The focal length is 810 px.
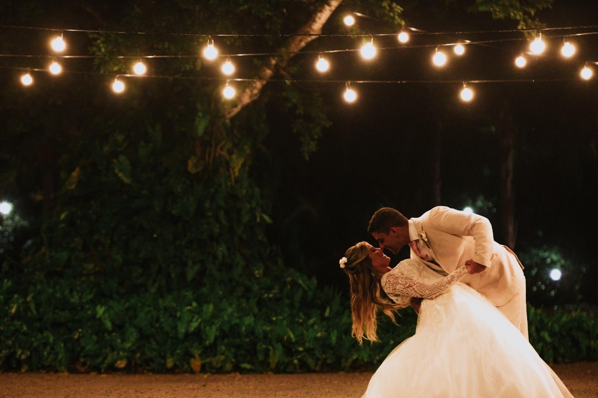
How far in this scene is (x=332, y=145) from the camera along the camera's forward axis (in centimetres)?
2441

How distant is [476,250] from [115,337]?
608cm

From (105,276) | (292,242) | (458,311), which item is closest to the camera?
(458,311)

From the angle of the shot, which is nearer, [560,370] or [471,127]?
[560,370]

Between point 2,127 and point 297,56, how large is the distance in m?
12.5

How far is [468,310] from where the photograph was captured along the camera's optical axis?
5.45m

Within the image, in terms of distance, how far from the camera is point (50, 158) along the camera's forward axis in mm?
23215

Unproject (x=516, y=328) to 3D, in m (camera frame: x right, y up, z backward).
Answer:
(1.54, -0.92, -5.72)

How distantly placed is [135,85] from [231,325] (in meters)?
5.26

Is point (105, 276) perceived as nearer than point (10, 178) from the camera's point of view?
Yes

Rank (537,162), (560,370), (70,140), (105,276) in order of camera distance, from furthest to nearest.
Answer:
(537,162), (70,140), (105,276), (560,370)

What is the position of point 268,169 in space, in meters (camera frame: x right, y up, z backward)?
(-0.66, 0.64, -17.45)

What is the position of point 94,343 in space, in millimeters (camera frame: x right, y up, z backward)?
(-2581, -1829, -10275)

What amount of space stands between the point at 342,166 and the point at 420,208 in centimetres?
272

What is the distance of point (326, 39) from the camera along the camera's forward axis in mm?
14683

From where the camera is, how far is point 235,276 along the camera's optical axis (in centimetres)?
1290

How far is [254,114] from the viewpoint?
15040mm

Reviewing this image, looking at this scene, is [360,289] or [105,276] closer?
[360,289]

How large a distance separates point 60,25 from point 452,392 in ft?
41.6

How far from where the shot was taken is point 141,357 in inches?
403

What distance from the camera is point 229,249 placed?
523 inches

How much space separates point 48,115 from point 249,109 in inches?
210

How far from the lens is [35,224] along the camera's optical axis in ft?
109
